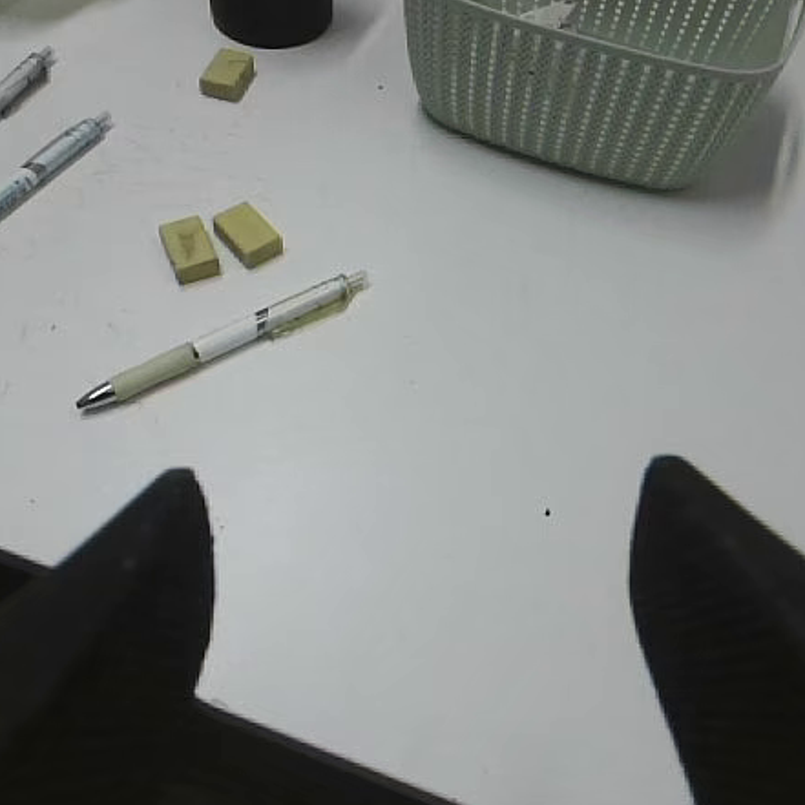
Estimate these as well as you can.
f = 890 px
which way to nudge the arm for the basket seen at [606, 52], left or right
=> Right.
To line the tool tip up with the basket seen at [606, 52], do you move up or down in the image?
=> Up.
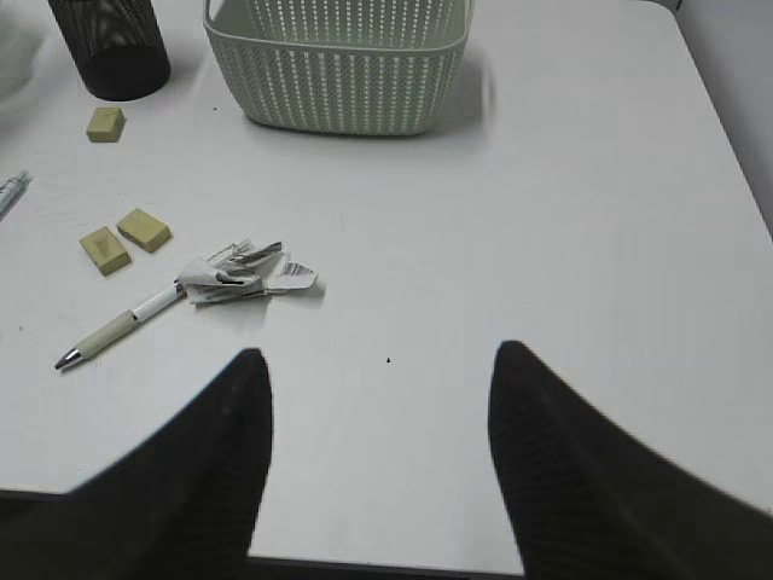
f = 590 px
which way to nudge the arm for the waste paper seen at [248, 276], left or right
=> Left.
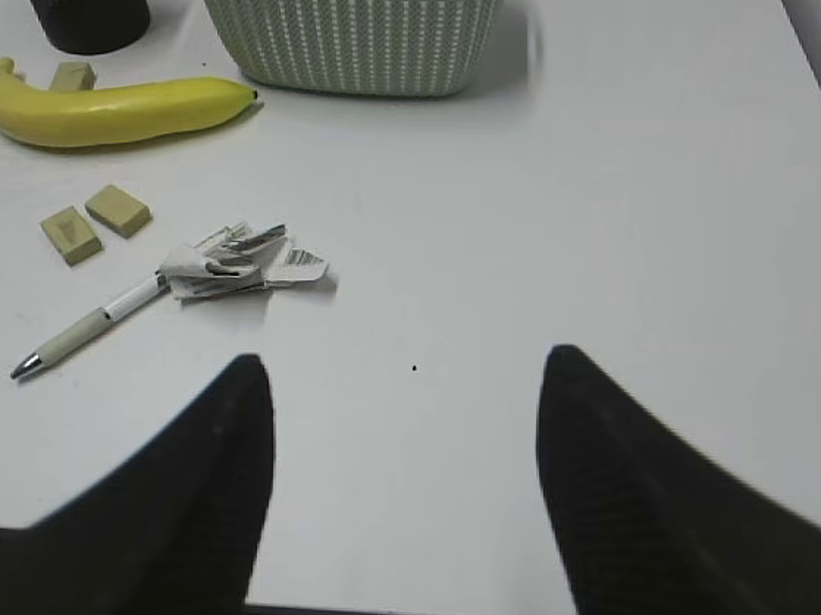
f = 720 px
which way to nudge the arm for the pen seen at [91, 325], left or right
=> Left.
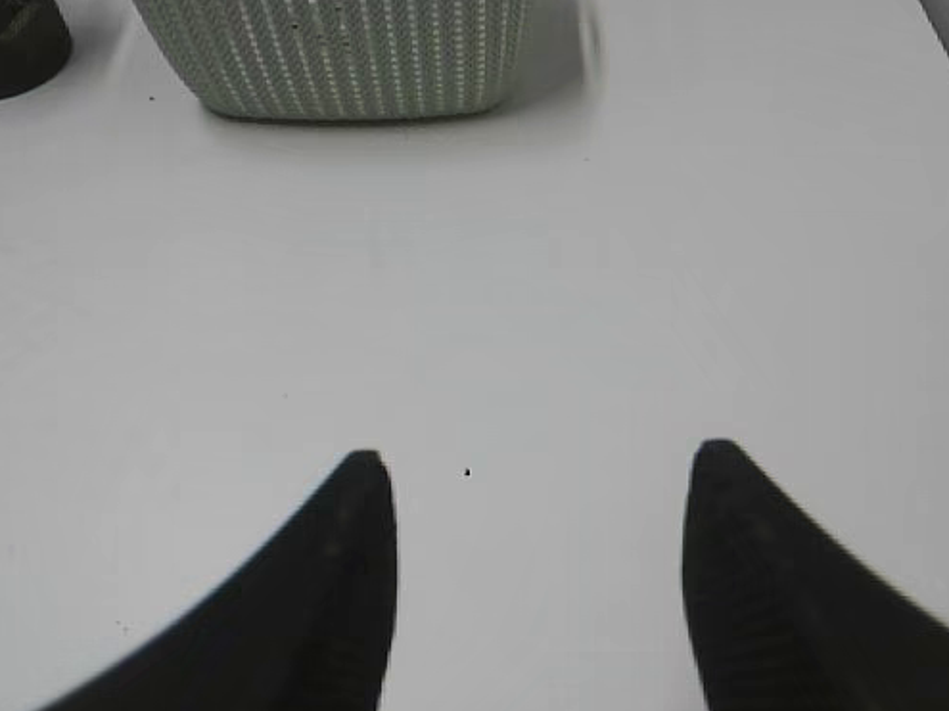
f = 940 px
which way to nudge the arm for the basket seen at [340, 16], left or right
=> Left.
